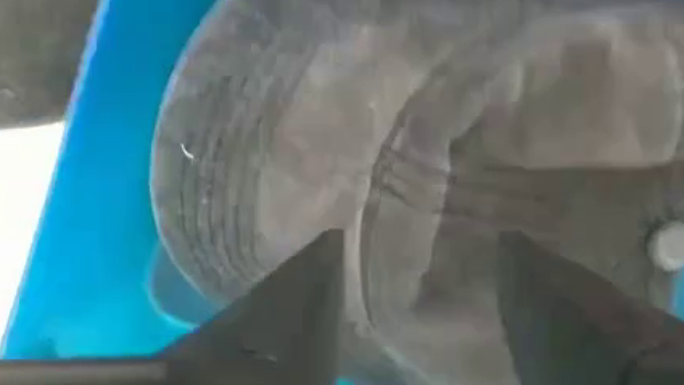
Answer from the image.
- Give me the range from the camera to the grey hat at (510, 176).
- 5.8 inches.
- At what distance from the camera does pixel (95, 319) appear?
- 7.3 inches.
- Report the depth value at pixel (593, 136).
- 5.3 inches.
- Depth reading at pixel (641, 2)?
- 5.3 inches.
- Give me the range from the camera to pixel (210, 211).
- 6.7 inches.
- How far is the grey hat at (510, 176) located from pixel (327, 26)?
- 2.7 inches.
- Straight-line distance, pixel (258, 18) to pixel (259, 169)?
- 1.8 inches.
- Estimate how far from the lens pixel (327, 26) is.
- 5.9 inches.
